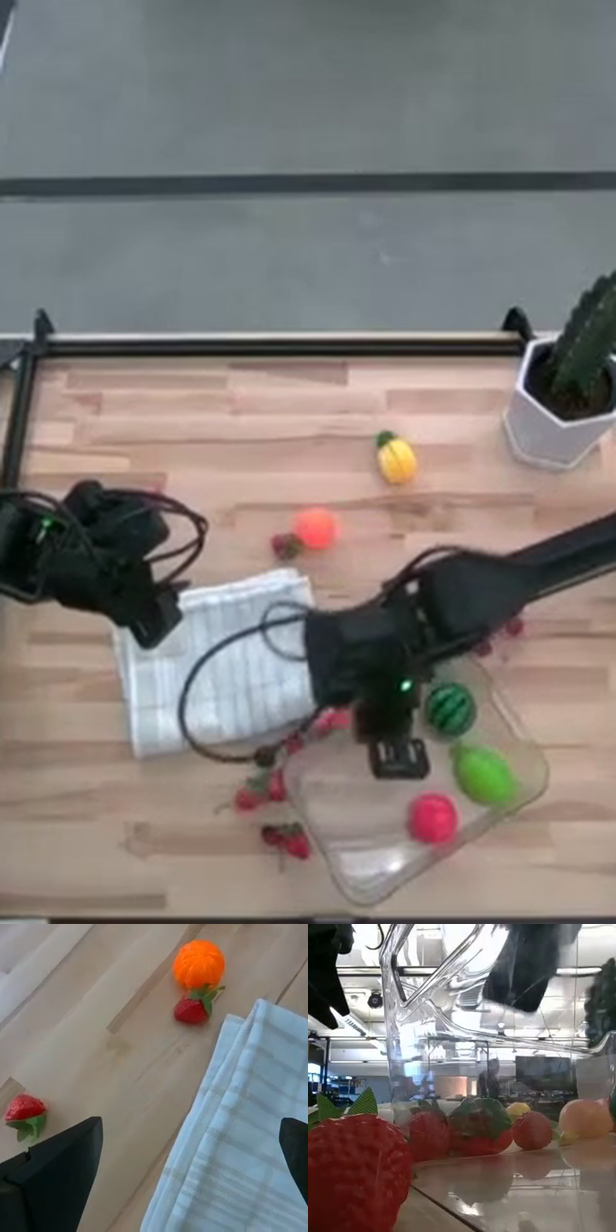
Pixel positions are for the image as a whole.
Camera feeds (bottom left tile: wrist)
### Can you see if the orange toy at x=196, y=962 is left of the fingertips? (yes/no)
No

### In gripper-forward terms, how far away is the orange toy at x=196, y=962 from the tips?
About 7.8 inches

